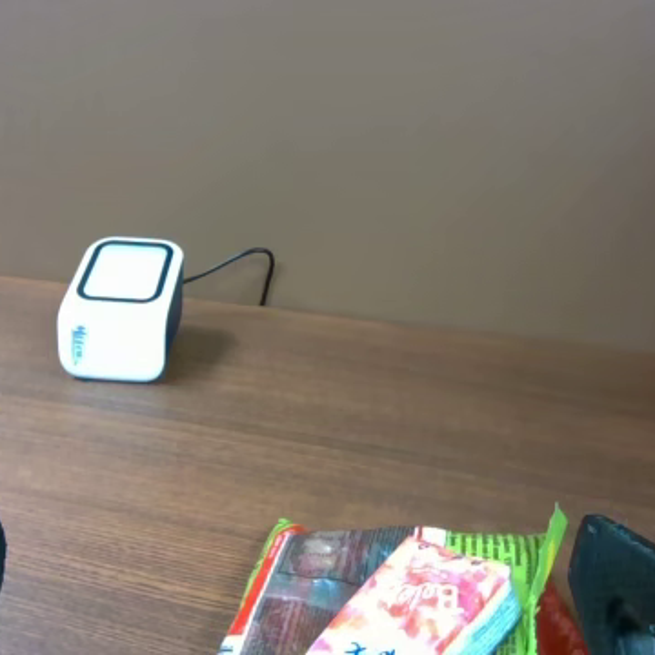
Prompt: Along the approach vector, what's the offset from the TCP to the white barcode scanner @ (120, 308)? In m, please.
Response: 0.369

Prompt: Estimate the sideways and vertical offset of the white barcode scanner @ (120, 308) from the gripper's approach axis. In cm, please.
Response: left by 13.8; down by 11.5

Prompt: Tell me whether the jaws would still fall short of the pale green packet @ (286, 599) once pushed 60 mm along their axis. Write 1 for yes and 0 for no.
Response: 1

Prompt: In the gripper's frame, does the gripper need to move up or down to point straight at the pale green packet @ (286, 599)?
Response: down

